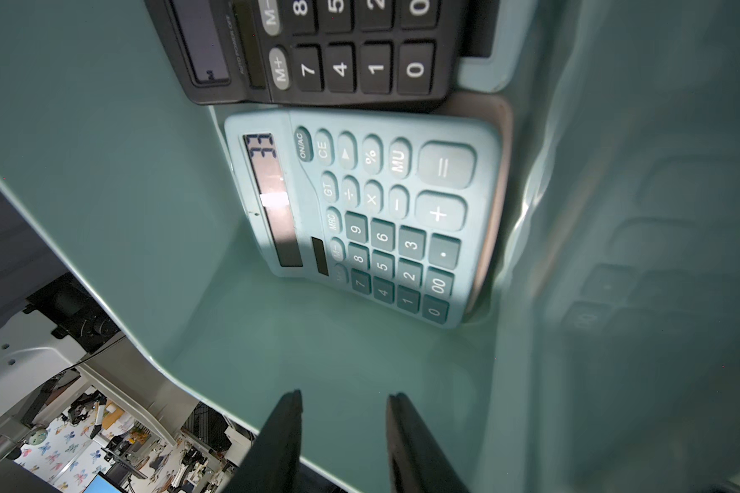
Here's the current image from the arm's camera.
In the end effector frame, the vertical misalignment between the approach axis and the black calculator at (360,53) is 0.10 metres up.
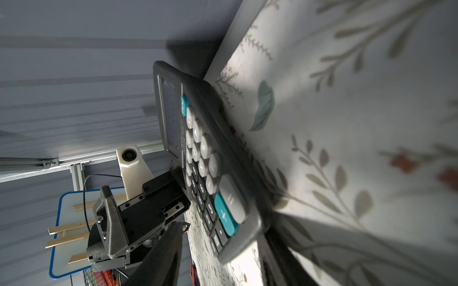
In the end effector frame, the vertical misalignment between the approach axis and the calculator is 0.07 metres up.
